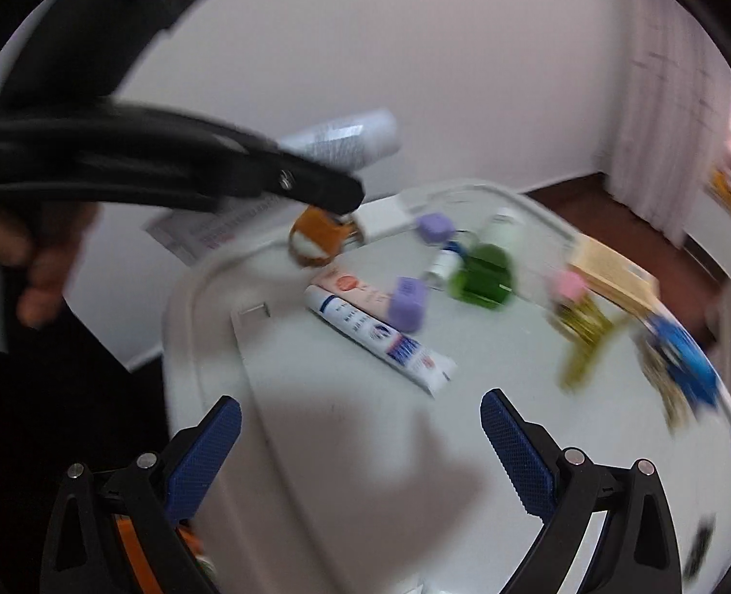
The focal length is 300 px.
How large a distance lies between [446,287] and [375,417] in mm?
118

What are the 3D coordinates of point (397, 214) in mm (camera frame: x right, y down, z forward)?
(31, -79, 279)

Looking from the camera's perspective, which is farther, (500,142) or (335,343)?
(500,142)

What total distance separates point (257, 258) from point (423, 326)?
168mm

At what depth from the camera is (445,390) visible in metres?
0.177

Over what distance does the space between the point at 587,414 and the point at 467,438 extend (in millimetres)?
95

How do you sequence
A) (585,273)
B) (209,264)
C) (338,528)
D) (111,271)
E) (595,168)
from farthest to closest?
(595,168) > (111,271) > (209,264) > (585,273) > (338,528)

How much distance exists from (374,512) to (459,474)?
2.01 inches

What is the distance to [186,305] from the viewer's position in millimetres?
227

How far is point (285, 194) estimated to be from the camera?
96 millimetres

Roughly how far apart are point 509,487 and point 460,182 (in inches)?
13.89

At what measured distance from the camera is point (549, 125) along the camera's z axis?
76.9 centimetres

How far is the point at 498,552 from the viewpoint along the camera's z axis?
102 millimetres

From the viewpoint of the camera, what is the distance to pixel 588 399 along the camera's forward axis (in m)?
0.159

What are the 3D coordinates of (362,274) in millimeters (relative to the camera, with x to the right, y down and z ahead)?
(-3, -19, 249)

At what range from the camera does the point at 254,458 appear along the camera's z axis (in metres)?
0.146

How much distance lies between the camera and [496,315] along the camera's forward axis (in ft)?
0.713

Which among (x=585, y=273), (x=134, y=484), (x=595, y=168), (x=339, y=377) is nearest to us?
(x=134, y=484)

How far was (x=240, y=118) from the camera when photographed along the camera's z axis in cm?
37.3

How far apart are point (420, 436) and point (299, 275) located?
0.164 m

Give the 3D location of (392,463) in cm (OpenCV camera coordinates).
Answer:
(1.5, 9.1, 14.5)

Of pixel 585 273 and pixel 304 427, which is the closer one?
pixel 304 427
